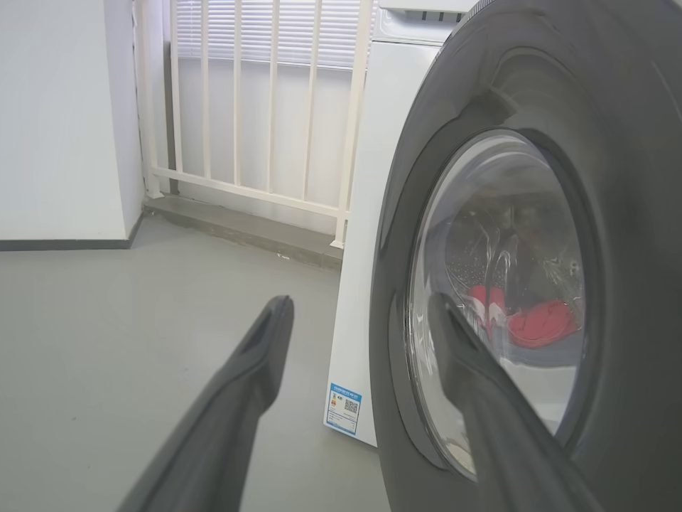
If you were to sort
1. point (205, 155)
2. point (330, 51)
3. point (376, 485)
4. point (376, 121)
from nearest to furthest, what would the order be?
point (376, 121) → point (376, 485) → point (330, 51) → point (205, 155)

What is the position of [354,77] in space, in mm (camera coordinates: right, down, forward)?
(40, -517, 982)

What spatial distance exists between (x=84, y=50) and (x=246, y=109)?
0.555m

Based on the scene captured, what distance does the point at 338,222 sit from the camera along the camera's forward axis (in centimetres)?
129.2

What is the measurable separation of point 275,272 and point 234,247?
0.288 meters

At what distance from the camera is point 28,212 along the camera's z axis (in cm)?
126.6

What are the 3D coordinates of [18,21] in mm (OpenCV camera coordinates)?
(-1012, -733, 1035)

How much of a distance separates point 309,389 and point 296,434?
12.2 centimetres

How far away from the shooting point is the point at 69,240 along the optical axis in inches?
53.17

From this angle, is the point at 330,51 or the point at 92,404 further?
the point at 330,51

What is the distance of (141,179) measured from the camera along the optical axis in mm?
1465

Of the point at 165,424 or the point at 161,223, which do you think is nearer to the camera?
the point at 165,424

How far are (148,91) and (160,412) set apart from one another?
1.196 metres

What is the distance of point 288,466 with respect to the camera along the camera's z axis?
650 millimetres

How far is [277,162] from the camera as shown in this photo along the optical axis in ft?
4.164

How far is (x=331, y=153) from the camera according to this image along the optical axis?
117.0 cm

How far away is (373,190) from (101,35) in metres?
1.242

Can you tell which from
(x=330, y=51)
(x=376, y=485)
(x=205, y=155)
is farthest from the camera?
(x=205, y=155)

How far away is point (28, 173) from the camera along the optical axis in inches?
47.66

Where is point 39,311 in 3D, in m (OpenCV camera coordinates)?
(-0.877, 0.163, 1.017)

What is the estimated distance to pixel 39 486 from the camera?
1.852ft

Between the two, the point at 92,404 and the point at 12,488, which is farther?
the point at 92,404

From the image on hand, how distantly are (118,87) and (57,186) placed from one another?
42.4 centimetres
